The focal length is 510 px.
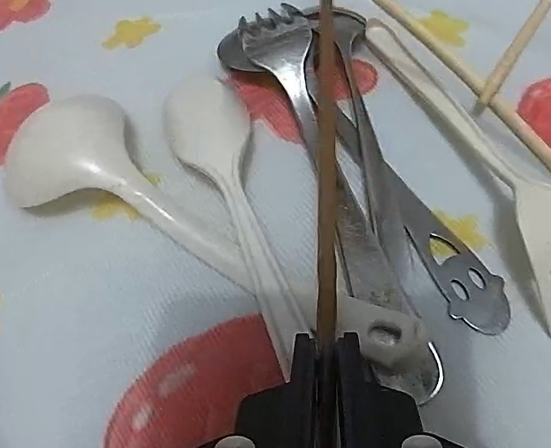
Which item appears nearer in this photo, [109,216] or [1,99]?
[109,216]

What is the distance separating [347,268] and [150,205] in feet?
0.220

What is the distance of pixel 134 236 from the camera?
6.48 inches

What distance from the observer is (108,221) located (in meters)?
0.169

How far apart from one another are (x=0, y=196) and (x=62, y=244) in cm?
4.2

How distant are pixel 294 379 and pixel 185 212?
80 millimetres

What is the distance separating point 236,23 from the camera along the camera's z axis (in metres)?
0.216

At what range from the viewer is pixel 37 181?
0.167m

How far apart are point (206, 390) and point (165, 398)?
0.041 ft

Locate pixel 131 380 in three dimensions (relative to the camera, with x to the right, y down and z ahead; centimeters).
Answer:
(-4.3, 4.5, 14.0)

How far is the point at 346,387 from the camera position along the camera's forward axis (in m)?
0.098

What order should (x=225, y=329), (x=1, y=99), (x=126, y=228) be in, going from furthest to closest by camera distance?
(x=1, y=99) > (x=126, y=228) > (x=225, y=329)

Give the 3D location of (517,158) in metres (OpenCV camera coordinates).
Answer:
(0.086, -0.023, 0.165)

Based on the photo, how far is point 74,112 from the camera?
6.81 inches

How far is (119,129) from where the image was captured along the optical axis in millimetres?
174

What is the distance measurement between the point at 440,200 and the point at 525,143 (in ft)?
0.143

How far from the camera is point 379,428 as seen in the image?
8.5cm

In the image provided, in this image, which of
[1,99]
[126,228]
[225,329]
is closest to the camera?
[225,329]

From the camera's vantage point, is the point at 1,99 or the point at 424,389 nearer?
the point at 424,389

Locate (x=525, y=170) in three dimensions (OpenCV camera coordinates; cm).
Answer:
(8.8, -1.9, 16.2)

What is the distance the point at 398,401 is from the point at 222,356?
62mm

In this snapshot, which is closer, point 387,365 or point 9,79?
point 387,365

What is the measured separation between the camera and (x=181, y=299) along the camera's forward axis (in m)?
0.151
